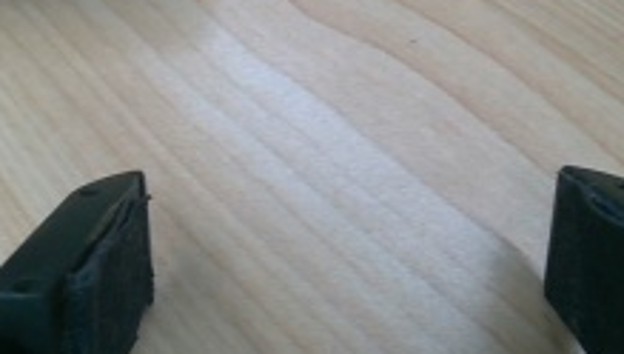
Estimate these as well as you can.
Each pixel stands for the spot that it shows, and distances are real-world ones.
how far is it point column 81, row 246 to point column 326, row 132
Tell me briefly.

About 62 millimeters, straight-line.

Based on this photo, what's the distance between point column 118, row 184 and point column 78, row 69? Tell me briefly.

Roughly 50 millimeters.

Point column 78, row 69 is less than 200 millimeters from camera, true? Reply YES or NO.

YES.

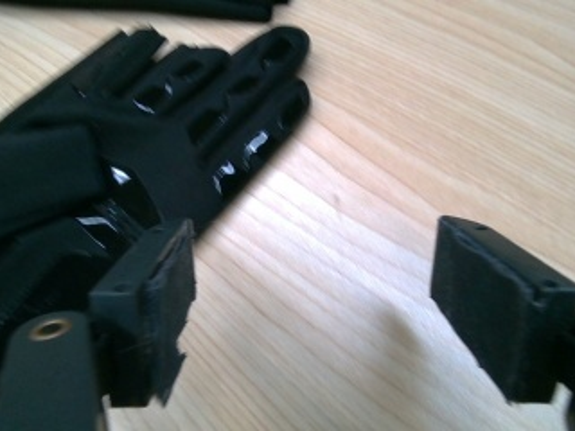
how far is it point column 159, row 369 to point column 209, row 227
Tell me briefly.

About 72 millimeters, straight-line.

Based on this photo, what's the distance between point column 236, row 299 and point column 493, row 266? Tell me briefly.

Roughly 75 millimeters.

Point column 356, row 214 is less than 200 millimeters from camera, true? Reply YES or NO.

YES.

